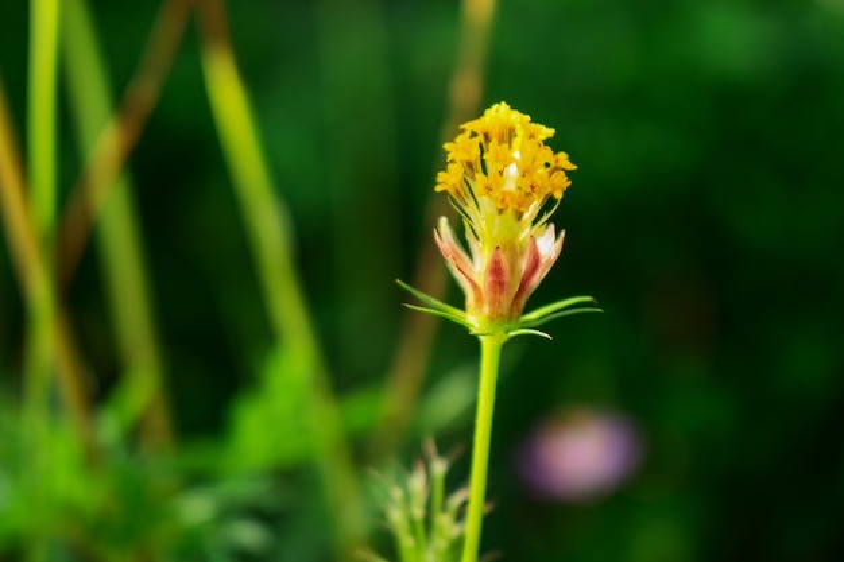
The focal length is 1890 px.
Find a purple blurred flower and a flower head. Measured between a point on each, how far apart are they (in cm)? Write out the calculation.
Purple blurred flower: pixel (580, 454), depth ≈ 43.2 cm
Flower head: pixel (502, 224), depth ≈ 17.1 cm
Gap across the image ≈ 5.4 cm
Depth gap = 43.2 - 17.1 = 26.1 cm
Distance = √(gap across the image² + depth gap²) = √(5.4² + 26.1²) = 26.7 cm
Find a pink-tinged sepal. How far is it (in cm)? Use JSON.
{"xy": [457, 263], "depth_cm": 17.1}
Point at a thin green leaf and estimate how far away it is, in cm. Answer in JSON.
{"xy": [560, 316], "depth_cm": 17.0}
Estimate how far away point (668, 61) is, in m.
0.41
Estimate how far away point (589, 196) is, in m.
0.41
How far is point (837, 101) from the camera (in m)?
0.41
